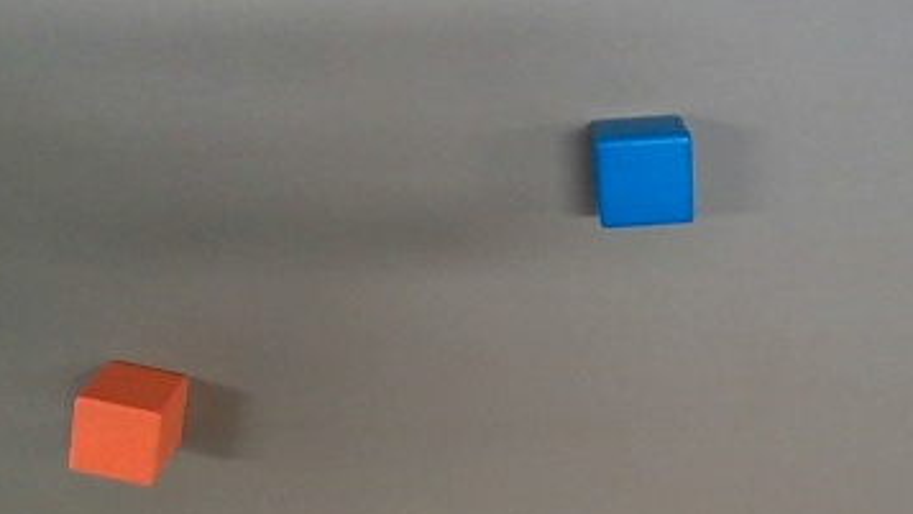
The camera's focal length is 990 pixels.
**Sliding the blue block near (643, 152) straight sideways in the image until it meets the orange cube near (131, 407), which direction would it travel: right or left?**
Left

**If the arm carries something sideways from the orange cube near (131, 407) to the blue block near (643, 152), which direction does it move across the picture, left or right?**
Right

